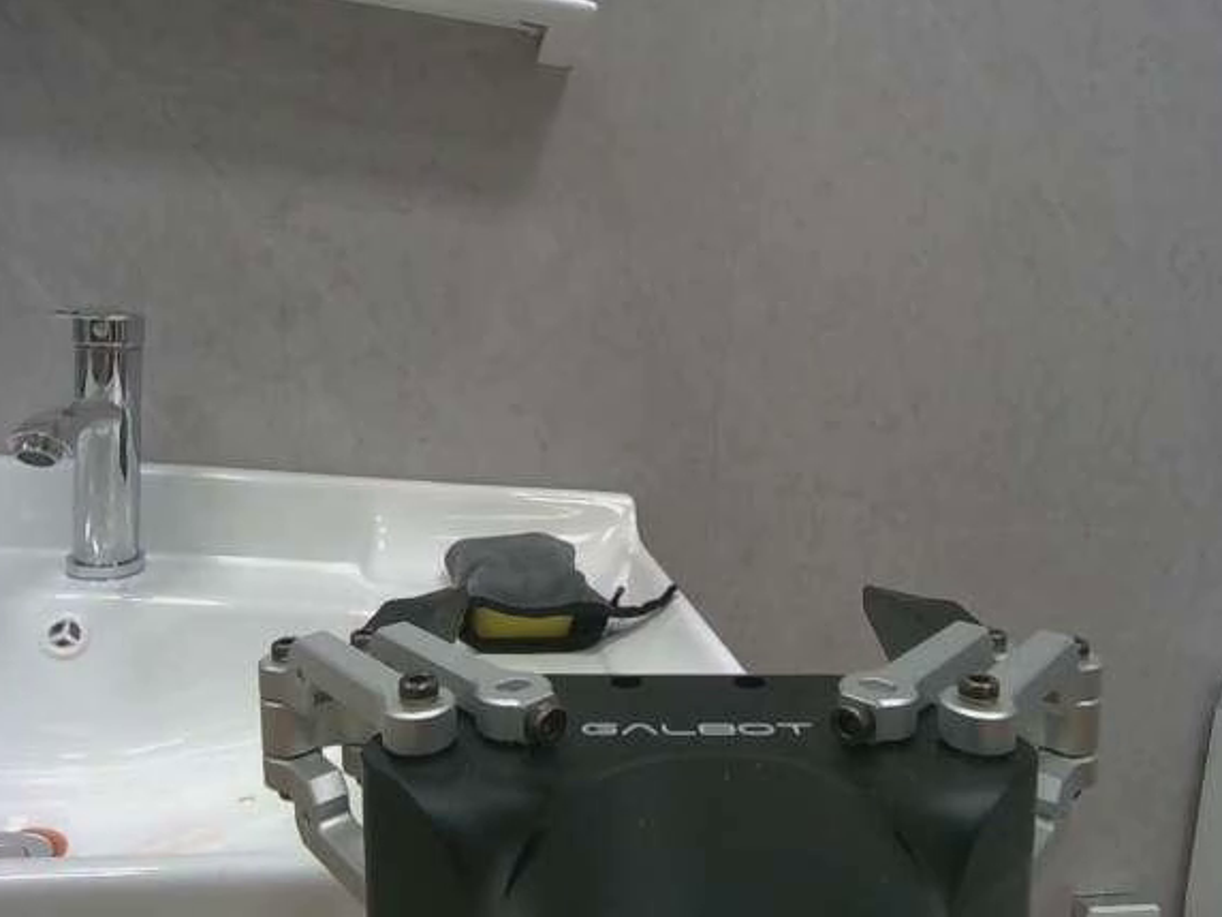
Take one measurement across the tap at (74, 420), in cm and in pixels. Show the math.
Physical size ≈ 19.2 cm
Opposite edges: (74, 311), (76, 576)
Apparent size = sqrt((76 - 74)^2 + (576 - 311)^2) = 265 px
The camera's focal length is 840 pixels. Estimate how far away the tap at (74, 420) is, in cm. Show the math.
Distance from the camera = focal length * physical size / apparent size = 840 * 19.2 / 265 = 60.9 cm
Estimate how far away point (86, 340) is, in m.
0.570
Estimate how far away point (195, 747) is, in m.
0.551
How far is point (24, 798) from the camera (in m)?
0.520
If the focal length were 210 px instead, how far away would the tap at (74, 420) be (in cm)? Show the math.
Distance from the camera = focal length * physical size / apparent size = 210 * 19.2 / 265 = 15.2 cm
